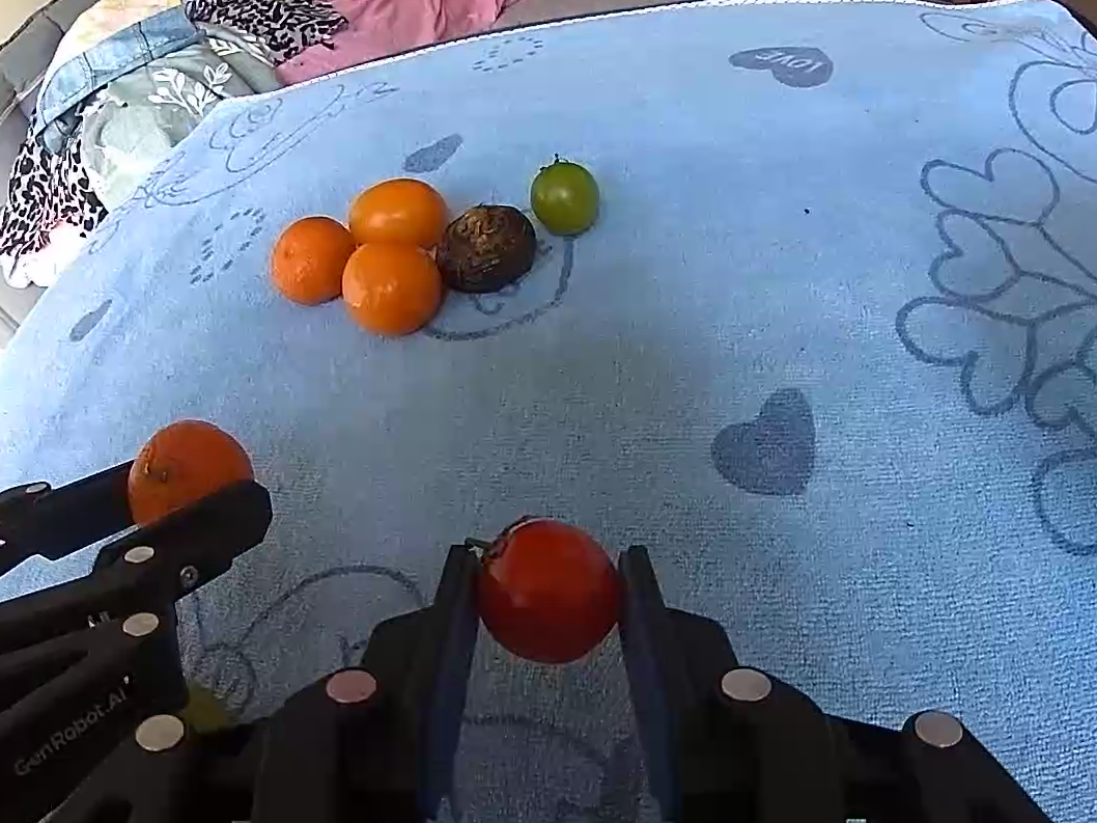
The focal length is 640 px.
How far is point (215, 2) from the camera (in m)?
1.071
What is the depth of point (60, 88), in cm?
86.5
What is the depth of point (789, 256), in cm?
22.1
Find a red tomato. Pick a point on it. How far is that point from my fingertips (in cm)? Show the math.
Where the fingertips would meet: pixel (547, 583), depth ≈ 12.9 cm
Red tomato: pixel (547, 590), depth ≈ 10.8 cm
Ahead = object depth - fingertip depth = 10.8 - 12.9 = -2.1 cm
Right of the fingertips ≈ 0.0 cm
Down from the fingertips ≈ -0.5 cm
Total distance = √(ahead² + right² + down²) = √((-2.1)² + 0.0² + (-0.5)²) = 2.2 cm
